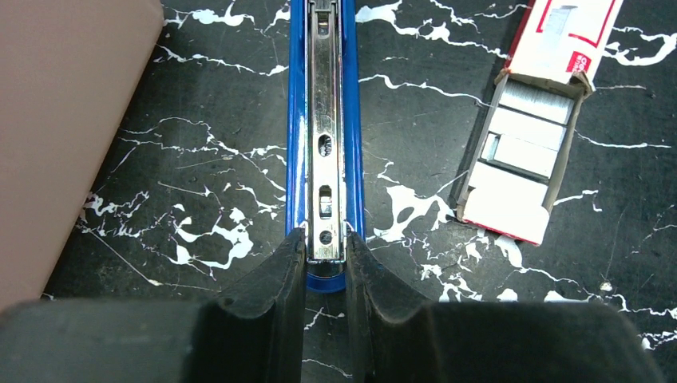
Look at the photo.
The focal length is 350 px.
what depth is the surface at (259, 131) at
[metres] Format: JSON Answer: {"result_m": 0.175}
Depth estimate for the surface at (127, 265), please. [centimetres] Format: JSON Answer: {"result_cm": 17.3}
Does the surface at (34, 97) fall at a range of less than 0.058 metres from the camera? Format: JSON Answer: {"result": false}
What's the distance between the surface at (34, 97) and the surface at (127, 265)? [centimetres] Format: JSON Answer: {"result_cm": 8.7}
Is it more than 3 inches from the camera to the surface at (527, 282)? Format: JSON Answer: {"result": true}
